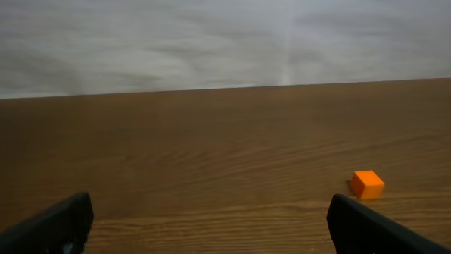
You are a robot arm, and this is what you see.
Centering the tool tip on the small orange cube at pixel (366, 182) calls for a sideways translation of 0.19 m to the right.
Ignoring sideways offset, the small orange cube at pixel (366, 182) is ahead of the fingertips along the gripper's pointing direction by 0.18 m.
